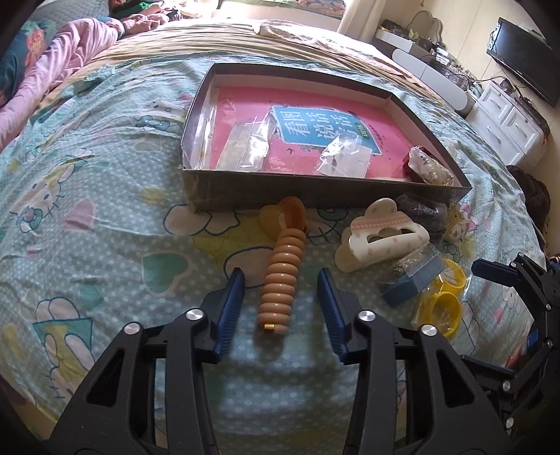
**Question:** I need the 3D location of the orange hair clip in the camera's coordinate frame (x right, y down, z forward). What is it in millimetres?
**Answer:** [1, 30, 112]

